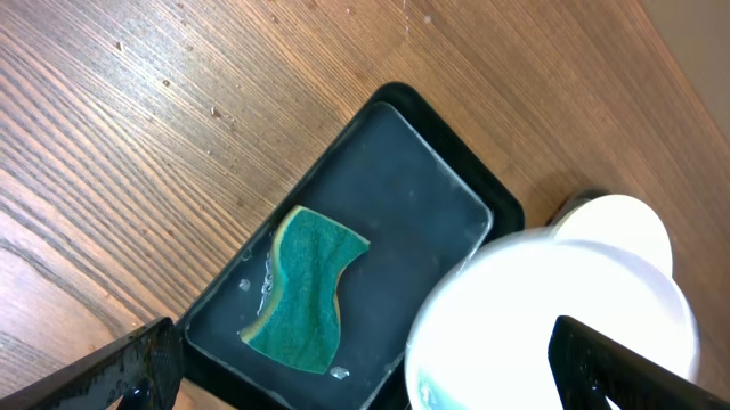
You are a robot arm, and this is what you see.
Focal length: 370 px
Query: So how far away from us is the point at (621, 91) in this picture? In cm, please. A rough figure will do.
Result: 44 cm
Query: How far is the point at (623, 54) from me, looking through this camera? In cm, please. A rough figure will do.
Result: 44 cm
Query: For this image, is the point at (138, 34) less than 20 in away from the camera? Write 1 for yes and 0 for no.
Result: 1
